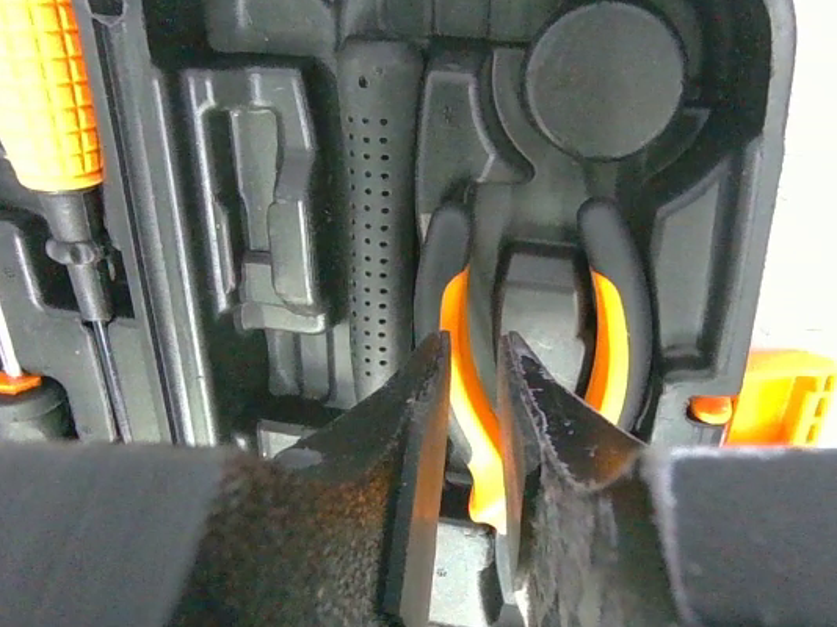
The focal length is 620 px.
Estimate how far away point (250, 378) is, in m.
0.190
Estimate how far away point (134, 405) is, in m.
0.193
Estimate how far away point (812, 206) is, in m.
0.158
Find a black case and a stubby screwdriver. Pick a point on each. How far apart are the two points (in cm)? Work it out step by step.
Black case: at (213, 32), depth ≈ 15.1 cm
Stubby screwdriver: at (25, 52), depth ≈ 14.0 cm
Offset in the image plane ≈ 4.0 cm
Depth offset = 15.1 - 14.0 = 1.1 cm
Distance = √(offset in the image plane² + depth offset²) = √(4.0² + 1.1²) = 4.1 cm
